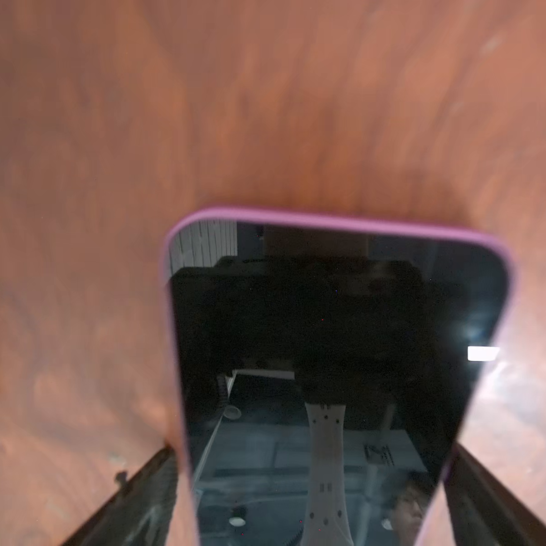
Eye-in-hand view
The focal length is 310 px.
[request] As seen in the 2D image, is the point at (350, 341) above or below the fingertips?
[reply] above
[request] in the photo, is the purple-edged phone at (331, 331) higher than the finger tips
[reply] yes
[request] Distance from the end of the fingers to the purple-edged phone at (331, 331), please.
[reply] about 1.7 in
